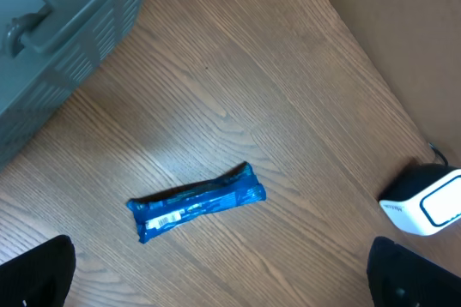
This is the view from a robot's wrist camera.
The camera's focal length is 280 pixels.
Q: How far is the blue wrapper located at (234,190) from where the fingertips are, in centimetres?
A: 30.8 cm
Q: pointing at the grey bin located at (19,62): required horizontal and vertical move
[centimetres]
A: left by 11.6 cm; up by 4.9 cm
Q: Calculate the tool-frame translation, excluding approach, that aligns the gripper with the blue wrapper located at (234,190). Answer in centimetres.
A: right by 2.4 cm; down by 15.3 cm
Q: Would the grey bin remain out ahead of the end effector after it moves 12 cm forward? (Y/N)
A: N
